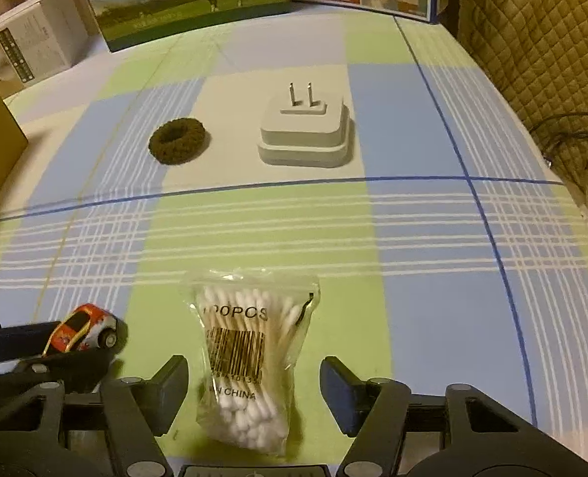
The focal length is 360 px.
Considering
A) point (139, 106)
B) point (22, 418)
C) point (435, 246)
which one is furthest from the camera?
point (139, 106)

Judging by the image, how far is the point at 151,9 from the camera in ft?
1.39

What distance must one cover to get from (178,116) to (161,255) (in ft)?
0.53

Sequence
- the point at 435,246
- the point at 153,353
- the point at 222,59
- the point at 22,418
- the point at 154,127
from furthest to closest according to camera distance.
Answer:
the point at 222,59 → the point at 154,127 → the point at 435,246 → the point at 153,353 → the point at 22,418

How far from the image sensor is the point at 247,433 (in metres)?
0.12

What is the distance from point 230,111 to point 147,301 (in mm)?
191

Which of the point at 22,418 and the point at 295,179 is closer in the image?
the point at 22,418

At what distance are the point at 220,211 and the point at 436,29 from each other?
39.4cm

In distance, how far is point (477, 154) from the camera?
26.0 centimetres

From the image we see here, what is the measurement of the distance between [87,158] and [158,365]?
225 mm

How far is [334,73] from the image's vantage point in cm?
34.2

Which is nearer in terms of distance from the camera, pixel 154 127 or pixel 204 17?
pixel 154 127

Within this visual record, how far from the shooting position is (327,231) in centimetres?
22.5

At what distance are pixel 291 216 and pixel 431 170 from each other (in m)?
0.11

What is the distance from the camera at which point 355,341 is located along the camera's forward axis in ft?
0.59

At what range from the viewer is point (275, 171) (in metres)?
0.26

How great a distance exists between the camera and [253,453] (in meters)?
0.14

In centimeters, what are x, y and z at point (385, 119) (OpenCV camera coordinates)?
(7.6, -9.8, 29.0)

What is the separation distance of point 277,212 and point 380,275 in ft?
0.26

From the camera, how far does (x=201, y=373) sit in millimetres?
176

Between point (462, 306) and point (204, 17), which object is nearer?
point (462, 306)

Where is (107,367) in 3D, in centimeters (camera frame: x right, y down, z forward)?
(-10.1, 6.9, 17.5)

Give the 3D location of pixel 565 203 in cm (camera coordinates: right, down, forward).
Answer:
(20.8, -3.2, 22.5)
